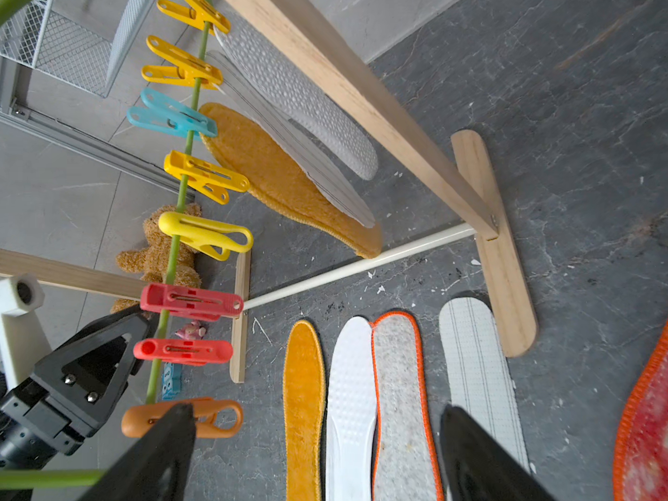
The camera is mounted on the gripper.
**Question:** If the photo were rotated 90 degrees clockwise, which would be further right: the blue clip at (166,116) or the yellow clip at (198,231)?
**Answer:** the blue clip

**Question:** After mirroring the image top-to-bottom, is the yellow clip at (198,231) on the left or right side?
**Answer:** left

